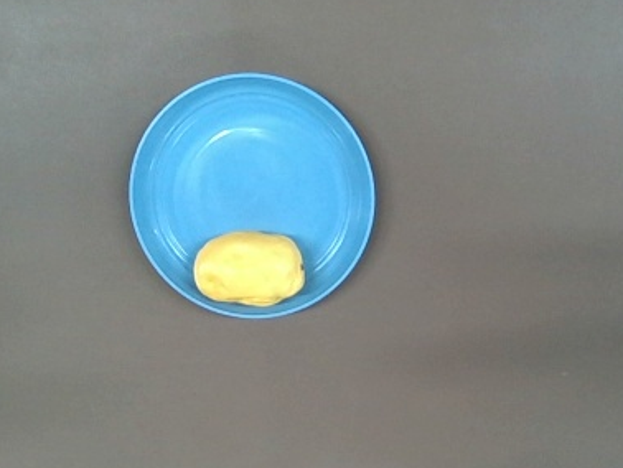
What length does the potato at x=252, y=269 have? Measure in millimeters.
87

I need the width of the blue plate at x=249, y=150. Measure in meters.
0.197

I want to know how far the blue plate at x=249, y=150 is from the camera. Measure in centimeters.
52.6

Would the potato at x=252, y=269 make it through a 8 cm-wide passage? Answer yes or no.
yes

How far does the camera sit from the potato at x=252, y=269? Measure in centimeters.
50.4

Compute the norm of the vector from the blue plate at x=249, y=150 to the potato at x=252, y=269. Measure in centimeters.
10.1

